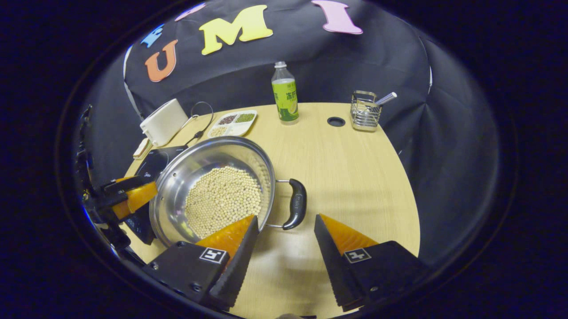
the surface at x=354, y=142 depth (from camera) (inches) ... 13.1
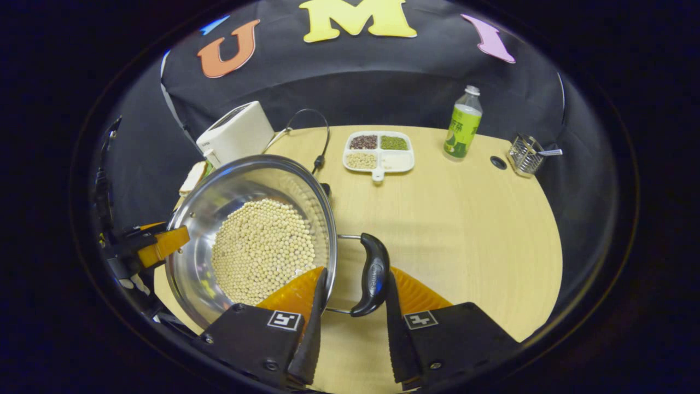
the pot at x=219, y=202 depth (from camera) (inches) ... 8.8
